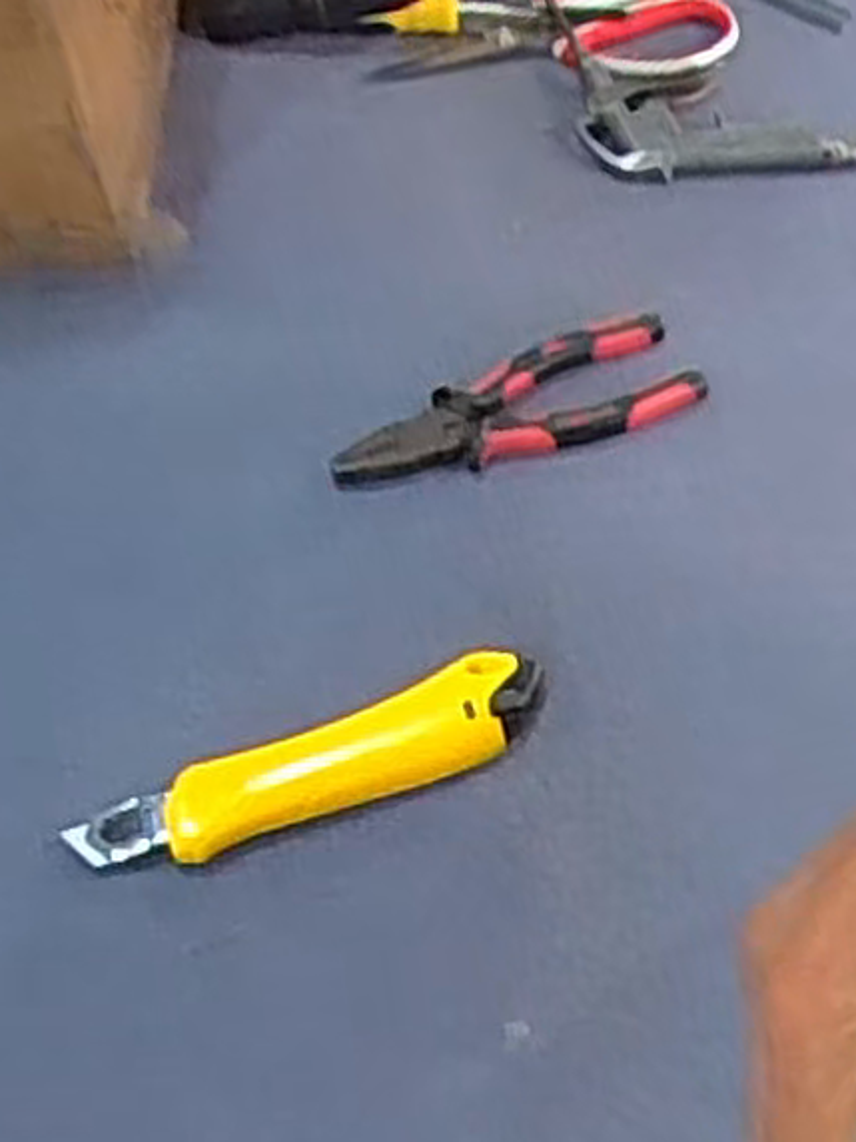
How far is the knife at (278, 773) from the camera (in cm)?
52.6
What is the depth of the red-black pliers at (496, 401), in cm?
62.5
